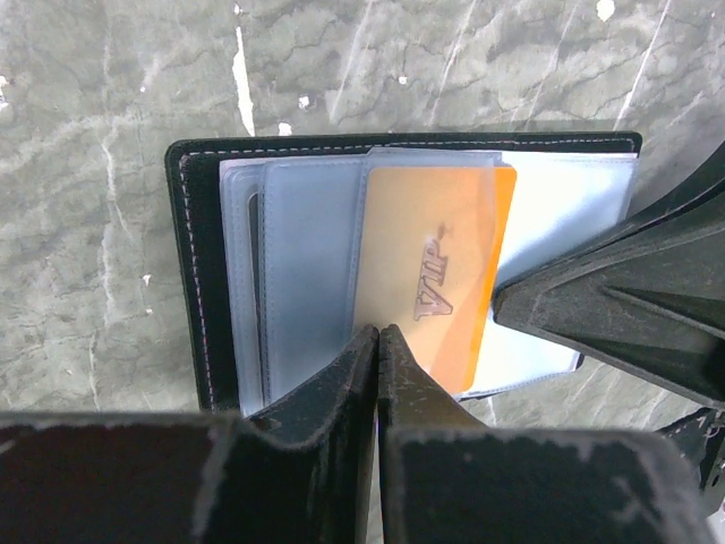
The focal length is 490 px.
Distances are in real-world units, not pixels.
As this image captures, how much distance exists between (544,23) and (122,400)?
16.7 cm

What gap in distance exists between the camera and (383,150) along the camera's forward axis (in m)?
0.137

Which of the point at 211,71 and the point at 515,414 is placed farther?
the point at 515,414

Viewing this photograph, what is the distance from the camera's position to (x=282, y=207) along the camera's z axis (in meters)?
0.126

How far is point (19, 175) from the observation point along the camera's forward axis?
0.111 meters

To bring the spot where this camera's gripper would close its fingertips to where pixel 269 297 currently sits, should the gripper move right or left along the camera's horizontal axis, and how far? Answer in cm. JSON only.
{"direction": "left", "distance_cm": 3.0}

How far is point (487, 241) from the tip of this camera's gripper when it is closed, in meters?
0.047

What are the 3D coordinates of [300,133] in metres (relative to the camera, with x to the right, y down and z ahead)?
(-0.016, -0.037, 0.131)

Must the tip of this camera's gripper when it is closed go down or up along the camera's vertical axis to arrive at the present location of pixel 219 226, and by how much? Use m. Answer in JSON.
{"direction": "up", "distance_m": 0.030}

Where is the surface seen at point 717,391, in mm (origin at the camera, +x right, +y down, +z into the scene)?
(116, 39, 150)

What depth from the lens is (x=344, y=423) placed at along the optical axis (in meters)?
0.078

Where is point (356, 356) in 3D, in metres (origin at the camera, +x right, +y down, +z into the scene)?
(-0.001, 0.019, 0.113)

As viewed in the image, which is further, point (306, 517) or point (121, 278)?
point (121, 278)

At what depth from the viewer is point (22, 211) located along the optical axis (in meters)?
0.114

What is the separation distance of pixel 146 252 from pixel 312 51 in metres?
0.066

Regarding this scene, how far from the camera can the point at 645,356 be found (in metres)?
0.160

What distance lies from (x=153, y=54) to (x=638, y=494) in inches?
4.78

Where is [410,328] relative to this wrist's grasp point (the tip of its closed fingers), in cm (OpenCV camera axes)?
(1.1, 0.0, 0.8)

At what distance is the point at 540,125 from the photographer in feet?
0.525

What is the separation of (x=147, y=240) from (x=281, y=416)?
0.228 ft

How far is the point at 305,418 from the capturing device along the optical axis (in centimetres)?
7.9

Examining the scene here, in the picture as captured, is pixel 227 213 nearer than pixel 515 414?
Yes

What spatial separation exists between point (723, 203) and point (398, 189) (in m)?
0.099

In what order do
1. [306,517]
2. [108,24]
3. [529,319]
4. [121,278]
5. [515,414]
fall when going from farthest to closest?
[515,414] > [529,319] > [121,278] > [108,24] > [306,517]

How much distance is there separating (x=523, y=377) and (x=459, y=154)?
0.341ft

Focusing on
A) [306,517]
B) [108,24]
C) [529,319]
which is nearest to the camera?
[306,517]

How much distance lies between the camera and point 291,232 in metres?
0.130
